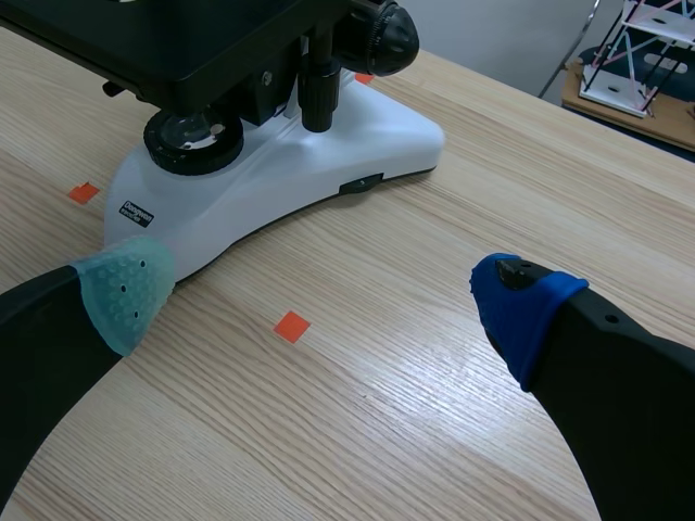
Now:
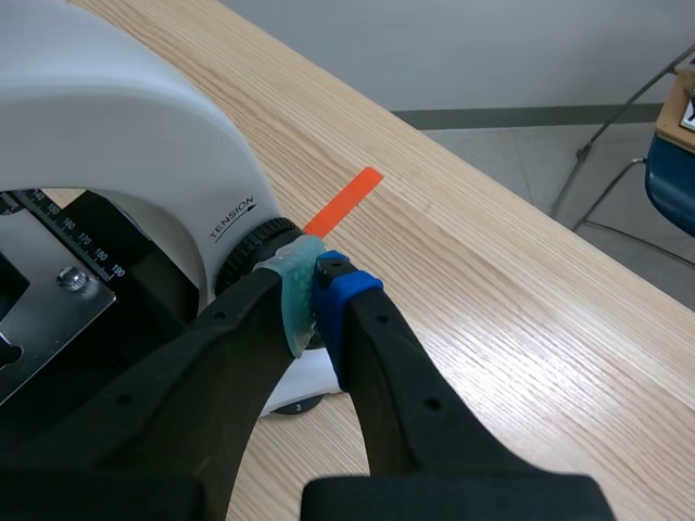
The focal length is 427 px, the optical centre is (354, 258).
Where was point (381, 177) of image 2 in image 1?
hidden
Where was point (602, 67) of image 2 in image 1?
[508, 74]
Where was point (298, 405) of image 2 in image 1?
[361, 181]
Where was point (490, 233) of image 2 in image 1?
[472, 95]
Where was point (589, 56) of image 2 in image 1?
[497, 65]
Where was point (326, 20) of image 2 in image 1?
hidden
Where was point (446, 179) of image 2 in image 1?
[432, 67]
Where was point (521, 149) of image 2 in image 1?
hidden
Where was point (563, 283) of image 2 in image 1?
[532, 121]
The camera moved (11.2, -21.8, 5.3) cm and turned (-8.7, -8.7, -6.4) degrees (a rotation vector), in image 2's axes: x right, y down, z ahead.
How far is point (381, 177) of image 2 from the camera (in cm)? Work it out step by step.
Match in image 1: hidden, so can't triangulate
Depth ≈ 40.0 cm
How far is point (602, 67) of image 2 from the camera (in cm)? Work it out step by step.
Match in image 1: (508, 74)
Lens distortion: small
Corrected for the turn = (508, 74) rotated by (8.7, 8.7, 6.4) degrees = (631, -2)
Parallax in y = -2 - 67 = -69 px
Pixels from centre = -2 - 258 = -260 px
Depth = (focal length × move down - pixels from centre × move ahead) / parallax = (427 × (-21.8) - (-260) × 5.3) / (-69) = (-9308.6 - (-1378)) / (-69) = -7930.6 / (-69) = 114.9 cm
